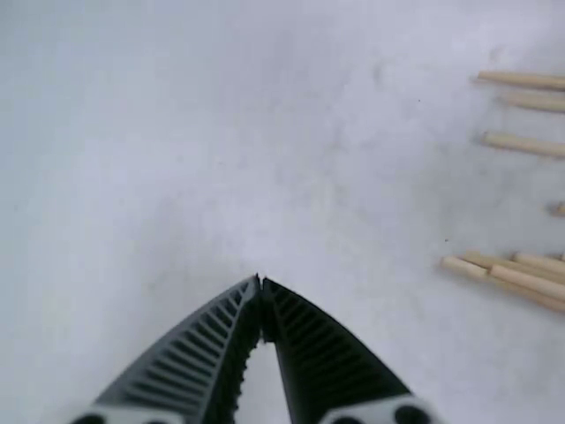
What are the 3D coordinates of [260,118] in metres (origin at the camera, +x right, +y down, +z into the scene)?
(-0.006, -0.044, 0.201)

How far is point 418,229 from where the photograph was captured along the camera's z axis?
0.166 m

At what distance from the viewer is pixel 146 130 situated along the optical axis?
8.60 inches

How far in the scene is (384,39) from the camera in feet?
0.644

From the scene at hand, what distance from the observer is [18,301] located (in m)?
0.208

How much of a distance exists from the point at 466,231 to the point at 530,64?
0.265ft

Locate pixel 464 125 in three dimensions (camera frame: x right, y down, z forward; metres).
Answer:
(0.082, -0.035, 0.174)

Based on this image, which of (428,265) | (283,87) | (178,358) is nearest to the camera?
(178,358)

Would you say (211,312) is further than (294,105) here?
No

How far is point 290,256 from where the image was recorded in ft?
0.580

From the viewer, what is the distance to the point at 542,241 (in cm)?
15.3

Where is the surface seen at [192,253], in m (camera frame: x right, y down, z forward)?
(-0.038, 0.022, 0.190)

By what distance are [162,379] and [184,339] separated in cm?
1.3

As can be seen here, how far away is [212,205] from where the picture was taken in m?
0.194

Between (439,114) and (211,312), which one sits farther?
(439,114)

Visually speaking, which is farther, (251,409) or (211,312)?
(251,409)

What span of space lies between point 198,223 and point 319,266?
62 mm

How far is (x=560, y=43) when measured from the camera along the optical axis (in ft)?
0.569

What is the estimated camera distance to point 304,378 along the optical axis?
0.090m

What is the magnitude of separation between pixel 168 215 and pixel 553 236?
6.51 inches

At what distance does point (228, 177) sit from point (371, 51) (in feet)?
0.304

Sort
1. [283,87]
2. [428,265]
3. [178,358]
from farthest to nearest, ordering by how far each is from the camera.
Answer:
[283,87] > [428,265] > [178,358]

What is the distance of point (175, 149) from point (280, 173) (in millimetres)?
60
